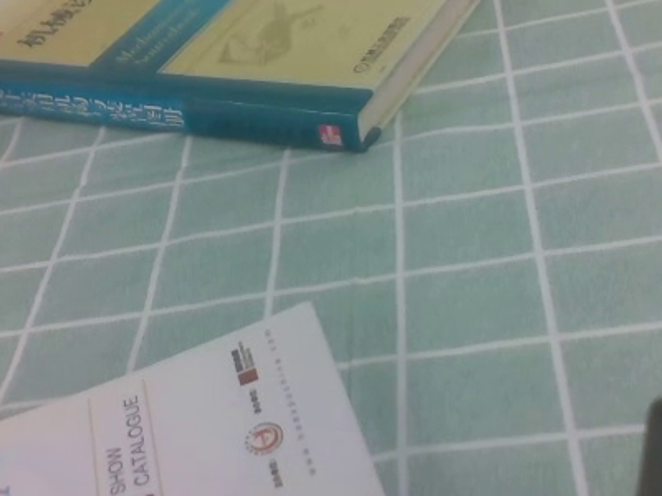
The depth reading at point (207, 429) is 0.278 m.
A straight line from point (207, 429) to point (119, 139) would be 0.204 m long.
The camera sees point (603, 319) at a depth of 0.299 m.
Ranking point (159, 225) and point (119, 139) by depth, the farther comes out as point (119, 139).
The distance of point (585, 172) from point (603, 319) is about 0.074 m.
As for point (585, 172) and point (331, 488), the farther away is point (585, 172).
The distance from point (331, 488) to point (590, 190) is 0.153 m.
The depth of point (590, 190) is 0.347 m.
